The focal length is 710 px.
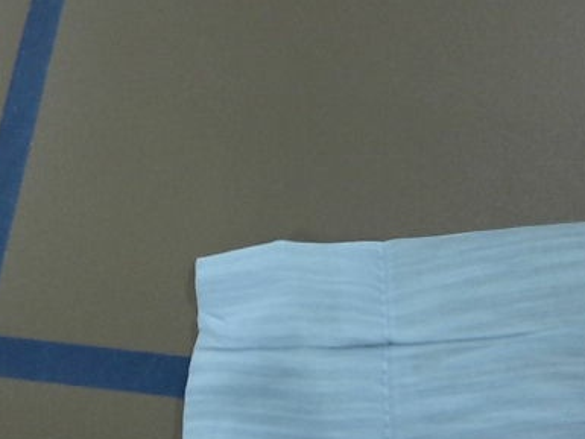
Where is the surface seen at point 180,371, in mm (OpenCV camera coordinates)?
(-27, 37, 169)

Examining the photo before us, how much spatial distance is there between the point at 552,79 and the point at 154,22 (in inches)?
4.54

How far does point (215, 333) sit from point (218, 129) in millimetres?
57

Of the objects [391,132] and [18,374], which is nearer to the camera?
[18,374]

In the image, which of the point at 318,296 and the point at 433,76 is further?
the point at 433,76

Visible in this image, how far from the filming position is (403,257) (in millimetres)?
184

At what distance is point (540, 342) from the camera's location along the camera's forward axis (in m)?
0.177

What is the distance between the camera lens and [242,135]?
0.194 m

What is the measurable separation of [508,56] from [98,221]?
0.411 ft

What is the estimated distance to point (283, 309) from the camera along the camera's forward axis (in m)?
0.176

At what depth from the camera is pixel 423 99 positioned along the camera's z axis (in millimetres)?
203

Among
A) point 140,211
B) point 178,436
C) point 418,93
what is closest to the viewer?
point 178,436

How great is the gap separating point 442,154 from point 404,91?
0.070ft

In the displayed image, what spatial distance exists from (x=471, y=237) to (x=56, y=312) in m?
0.107

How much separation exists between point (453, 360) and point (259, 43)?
0.103 m

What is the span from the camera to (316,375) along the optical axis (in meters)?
0.170

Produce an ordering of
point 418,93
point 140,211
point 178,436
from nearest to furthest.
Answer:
point 178,436 < point 140,211 < point 418,93

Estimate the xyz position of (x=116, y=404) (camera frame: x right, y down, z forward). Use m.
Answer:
(-0.042, 0.044, 0.165)

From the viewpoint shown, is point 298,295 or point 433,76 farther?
point 433,76

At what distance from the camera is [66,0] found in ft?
0.678

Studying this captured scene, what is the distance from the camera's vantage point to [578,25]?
216 mm

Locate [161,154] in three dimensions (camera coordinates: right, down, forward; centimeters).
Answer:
(-3.6, -1.8, 19.0)

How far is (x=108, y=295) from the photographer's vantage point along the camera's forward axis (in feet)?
0.572
